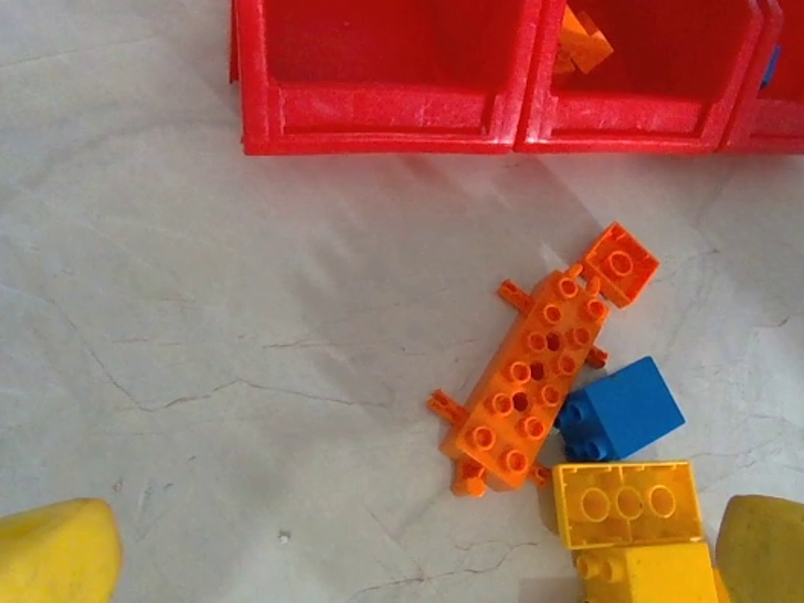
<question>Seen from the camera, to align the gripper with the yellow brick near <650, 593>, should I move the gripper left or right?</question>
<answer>right</answer>
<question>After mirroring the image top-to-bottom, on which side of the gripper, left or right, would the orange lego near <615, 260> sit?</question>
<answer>right</answer>
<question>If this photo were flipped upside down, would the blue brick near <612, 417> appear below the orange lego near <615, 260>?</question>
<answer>no</answer>
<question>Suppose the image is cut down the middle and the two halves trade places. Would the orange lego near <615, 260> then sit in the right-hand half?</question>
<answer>no</answer>
